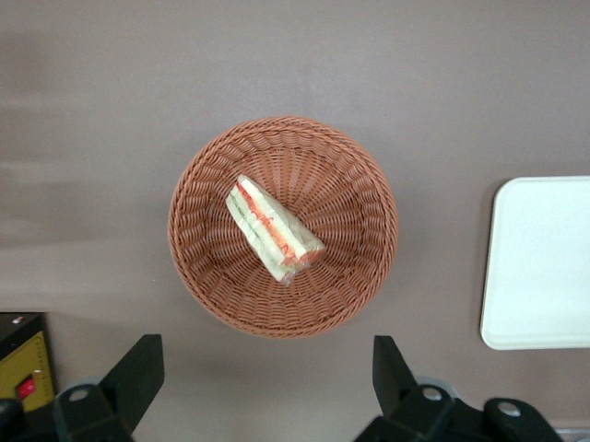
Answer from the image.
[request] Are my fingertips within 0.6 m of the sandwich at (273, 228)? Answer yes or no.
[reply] Yes
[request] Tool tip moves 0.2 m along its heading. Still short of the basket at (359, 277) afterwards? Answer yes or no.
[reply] Yes
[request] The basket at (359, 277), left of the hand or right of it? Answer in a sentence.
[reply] That's right.
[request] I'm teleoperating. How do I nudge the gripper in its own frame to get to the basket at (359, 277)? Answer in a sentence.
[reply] It's 0.099 m to the right, 0.073 m down and 0.321 m forward in the gripper's frame.
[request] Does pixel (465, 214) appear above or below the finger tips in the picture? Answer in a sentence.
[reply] In the picture, pixel (465, 214) is above the finger tips.
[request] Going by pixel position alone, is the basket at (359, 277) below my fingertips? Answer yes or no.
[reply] No.
